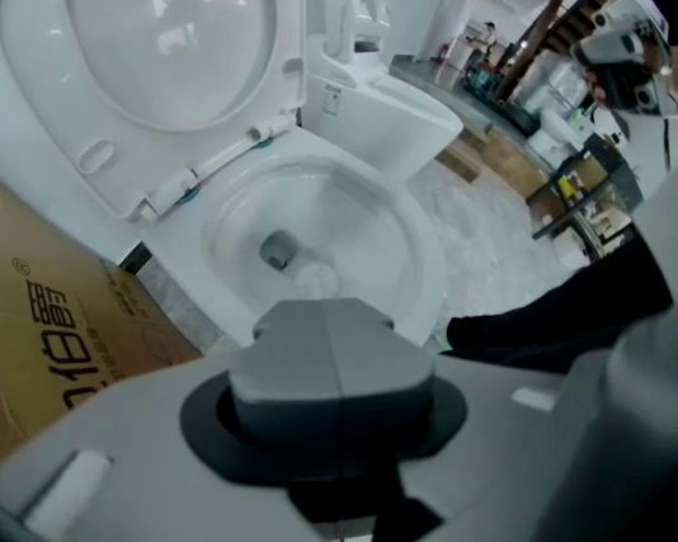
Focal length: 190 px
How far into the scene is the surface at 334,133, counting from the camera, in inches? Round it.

The depth is 25in.

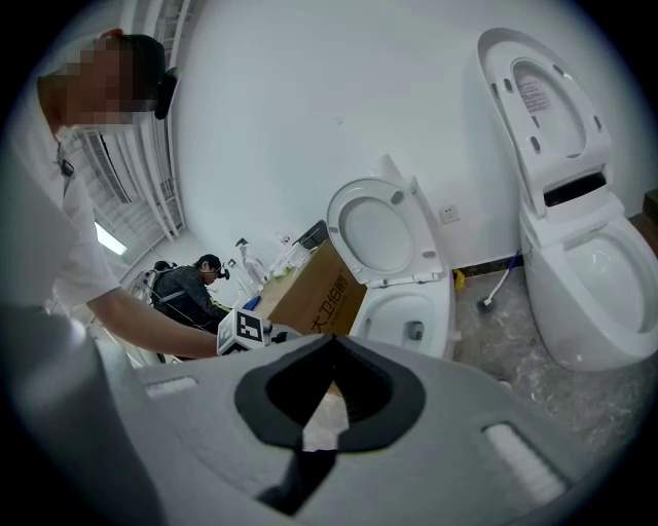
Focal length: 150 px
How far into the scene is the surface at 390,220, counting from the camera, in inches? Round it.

The depth is 18in.

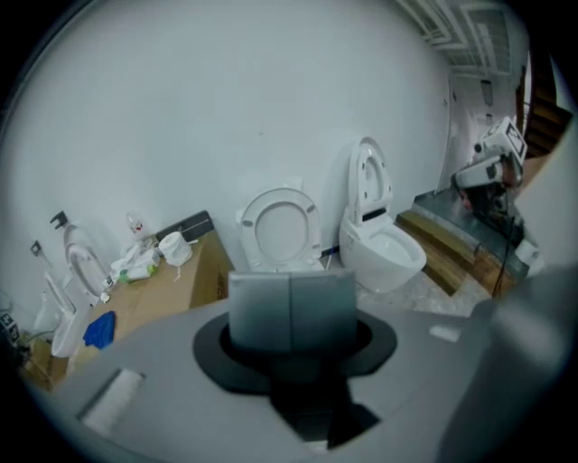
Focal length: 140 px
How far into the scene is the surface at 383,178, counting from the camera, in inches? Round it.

The depth is 33in.

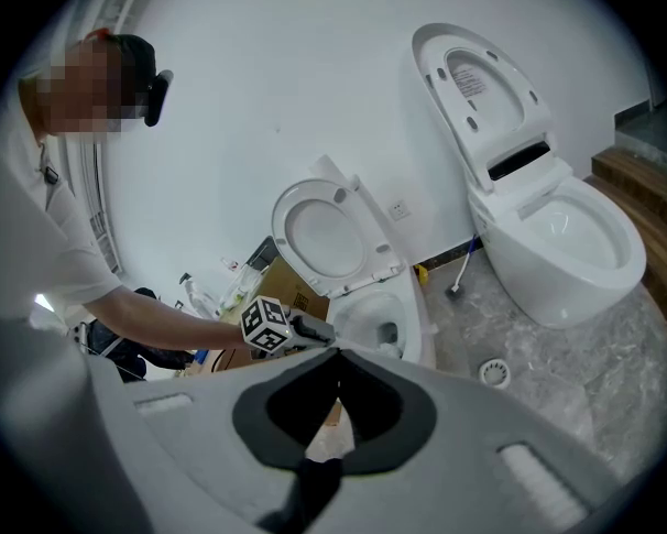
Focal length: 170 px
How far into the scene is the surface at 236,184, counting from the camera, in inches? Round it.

The depth is 29in.

